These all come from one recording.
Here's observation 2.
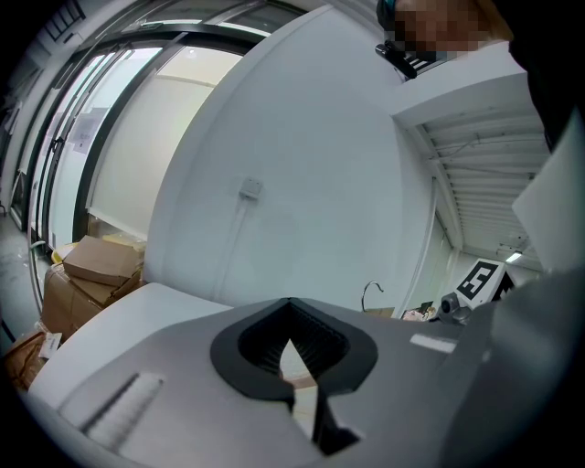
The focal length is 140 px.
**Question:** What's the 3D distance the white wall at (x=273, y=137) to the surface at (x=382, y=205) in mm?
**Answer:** 850 mm

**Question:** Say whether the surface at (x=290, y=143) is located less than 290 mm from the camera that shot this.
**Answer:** no

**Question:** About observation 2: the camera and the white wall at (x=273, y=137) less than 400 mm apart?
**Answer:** no

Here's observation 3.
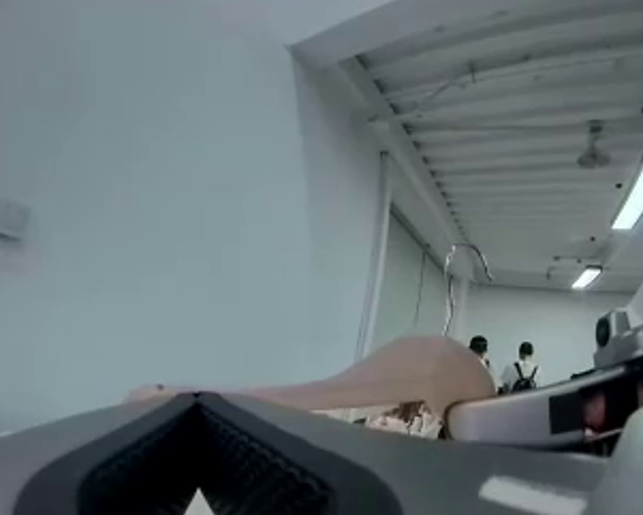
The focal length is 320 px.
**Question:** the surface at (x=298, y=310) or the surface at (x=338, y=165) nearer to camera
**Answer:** the surface at (x=298, y=310)

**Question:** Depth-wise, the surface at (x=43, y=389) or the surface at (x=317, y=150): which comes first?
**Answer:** the surface at (x=43, y=389)

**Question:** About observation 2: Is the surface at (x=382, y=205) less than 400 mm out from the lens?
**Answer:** no

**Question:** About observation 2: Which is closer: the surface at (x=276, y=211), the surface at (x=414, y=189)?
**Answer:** the surface at (x=276, y=211)

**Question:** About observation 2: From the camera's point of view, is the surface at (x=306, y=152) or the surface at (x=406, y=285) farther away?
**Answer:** the surface at (x=406, y=285)

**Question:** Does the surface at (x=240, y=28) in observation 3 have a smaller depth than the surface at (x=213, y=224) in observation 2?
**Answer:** no

